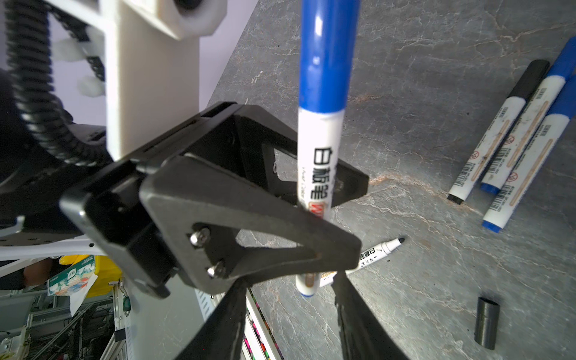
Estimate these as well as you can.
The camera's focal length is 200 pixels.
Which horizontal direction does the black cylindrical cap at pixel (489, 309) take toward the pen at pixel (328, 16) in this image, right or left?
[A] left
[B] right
A
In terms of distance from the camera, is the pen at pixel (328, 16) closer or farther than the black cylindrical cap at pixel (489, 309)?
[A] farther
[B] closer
B
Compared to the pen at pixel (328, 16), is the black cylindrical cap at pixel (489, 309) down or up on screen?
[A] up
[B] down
B
